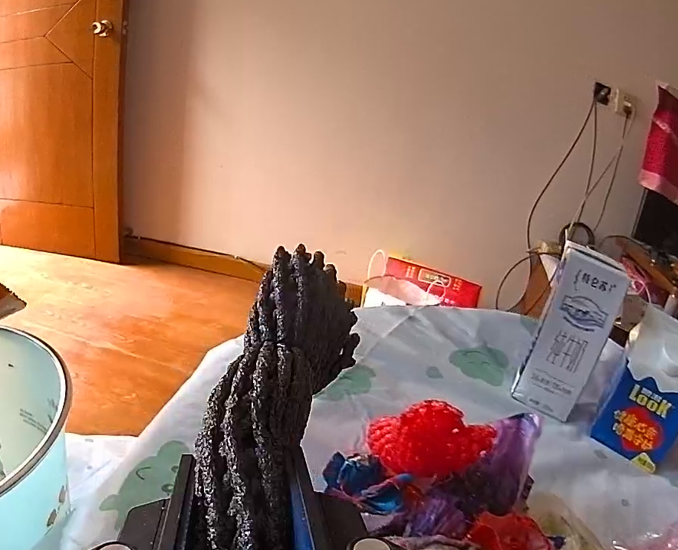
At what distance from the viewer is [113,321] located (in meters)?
1.436

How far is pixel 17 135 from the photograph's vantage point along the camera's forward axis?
1.614 metres

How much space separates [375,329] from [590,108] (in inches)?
60.06

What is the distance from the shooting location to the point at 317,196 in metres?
1.725

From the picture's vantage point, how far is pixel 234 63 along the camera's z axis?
157.8 centimetres

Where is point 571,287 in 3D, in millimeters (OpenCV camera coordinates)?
(175, 3, 326)

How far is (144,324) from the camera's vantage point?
1453mm

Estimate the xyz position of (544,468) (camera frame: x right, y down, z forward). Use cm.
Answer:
(15.1, 12.6, 29.1)

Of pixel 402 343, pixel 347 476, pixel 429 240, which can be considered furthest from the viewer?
pixel 429 240

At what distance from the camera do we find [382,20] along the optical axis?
146.8cm

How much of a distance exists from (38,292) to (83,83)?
2.728 feet

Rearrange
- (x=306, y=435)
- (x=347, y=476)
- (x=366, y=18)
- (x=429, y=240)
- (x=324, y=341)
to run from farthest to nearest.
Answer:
(x=429, y=240) > (x=366, y=18) > (x=306, y=435) > (x=347, y=476) > (x=324, y=341)

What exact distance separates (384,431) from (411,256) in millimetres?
1552

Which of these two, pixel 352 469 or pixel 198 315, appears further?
pixel 198 315

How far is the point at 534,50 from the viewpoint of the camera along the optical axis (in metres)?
1.422

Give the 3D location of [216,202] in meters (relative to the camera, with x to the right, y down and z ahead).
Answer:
(-0.464, -0.288, 1.784)

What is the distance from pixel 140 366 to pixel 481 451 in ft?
4.148

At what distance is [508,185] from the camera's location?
160.0cm

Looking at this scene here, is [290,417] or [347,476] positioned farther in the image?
[347,476]

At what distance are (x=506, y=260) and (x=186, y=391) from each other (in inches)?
62.81

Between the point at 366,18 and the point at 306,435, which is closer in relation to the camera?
the point at 306,435

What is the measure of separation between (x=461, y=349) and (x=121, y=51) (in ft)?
5.413

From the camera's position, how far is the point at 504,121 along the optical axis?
1.524m
